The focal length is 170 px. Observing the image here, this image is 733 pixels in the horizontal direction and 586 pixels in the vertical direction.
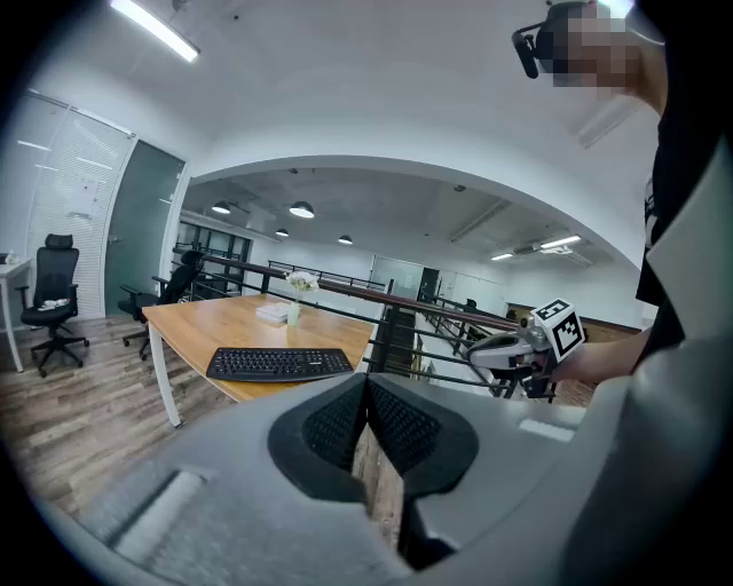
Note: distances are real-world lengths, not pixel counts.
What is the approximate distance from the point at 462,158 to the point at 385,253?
5244 millimetres

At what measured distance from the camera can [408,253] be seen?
629.5 cm

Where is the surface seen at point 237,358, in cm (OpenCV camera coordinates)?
(-39.8, 21.5, 44.4)

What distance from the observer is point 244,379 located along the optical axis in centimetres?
38.3

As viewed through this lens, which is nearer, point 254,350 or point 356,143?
point 254,350

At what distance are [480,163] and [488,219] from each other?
3.450m

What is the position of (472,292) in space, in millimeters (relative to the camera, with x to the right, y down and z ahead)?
(4164, 98, 6120)

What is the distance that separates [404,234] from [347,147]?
5212 mm

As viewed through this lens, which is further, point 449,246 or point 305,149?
point 449,246

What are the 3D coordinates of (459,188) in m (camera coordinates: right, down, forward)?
(1.549, -1.681, 2.399)

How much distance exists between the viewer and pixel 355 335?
98.9 cm

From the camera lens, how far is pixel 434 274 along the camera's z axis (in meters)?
6.358

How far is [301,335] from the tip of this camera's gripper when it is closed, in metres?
0.786

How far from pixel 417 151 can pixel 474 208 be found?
3.465 m

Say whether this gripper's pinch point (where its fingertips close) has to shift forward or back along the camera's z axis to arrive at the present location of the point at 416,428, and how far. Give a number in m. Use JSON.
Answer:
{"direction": "back", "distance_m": 0.050}

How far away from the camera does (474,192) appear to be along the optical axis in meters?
3.095

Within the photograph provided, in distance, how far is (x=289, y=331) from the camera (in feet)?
2.671

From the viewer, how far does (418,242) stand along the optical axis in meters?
6.187

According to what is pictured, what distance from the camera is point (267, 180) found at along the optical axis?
12.976 feet

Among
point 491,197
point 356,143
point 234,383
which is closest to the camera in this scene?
point 234,383

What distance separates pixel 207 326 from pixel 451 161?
196.6 cm

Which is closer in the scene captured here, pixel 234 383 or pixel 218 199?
pixel 234 383

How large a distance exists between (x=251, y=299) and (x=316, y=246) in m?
6.048

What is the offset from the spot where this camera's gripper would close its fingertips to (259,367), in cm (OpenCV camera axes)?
(-32.4, 17.9, 33.0)

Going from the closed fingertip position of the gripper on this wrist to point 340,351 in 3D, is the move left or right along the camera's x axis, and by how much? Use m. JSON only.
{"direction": "left", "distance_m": 0.105}

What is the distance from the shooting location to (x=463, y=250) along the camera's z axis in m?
6.014

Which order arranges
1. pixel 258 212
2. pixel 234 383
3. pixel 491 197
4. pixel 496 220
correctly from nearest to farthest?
pixel 234 383
pixel 491 197
pixel 496 220
pixel 258 212
